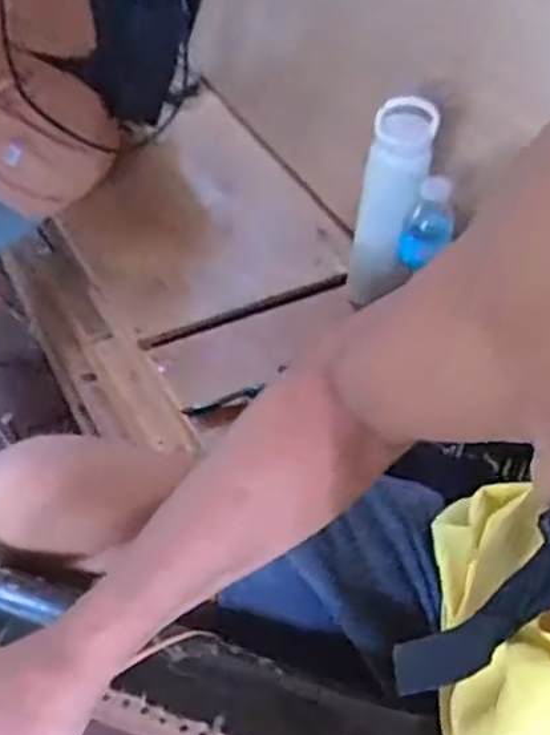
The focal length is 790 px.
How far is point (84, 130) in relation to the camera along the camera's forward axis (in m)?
1.06

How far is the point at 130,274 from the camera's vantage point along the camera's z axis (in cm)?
103.0

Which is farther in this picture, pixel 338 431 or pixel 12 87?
pixel 12 87

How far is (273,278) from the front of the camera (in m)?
1.06

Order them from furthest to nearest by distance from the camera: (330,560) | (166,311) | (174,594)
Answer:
(166,311)
(330,560)
(174,594)

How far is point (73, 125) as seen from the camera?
106.2 cm

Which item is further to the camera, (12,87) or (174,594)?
(12,87)

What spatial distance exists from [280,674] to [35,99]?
83.6 cm

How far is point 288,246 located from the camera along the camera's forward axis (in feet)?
3.60

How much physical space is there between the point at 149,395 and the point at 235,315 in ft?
0.49

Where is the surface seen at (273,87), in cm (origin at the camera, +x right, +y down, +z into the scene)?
(-0.9, -38.1, 119.5)

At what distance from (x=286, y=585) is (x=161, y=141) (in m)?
0.86

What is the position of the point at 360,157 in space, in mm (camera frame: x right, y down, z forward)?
(107, -267, 1124)

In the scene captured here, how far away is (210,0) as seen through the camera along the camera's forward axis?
124.7 centimetres

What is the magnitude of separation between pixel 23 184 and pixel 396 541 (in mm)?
777

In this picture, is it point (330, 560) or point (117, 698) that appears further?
point (330, 560)

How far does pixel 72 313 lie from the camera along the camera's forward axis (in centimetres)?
112.4

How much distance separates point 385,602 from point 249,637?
3.84 inches

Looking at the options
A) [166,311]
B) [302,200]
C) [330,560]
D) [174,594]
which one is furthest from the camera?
[302,200]

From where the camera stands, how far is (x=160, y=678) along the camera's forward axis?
45.2cm

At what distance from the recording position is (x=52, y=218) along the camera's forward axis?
1.14 m

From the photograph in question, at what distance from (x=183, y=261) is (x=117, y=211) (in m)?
0.13

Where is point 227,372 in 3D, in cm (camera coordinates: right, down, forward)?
(-5.5, 0.9, 90.7)
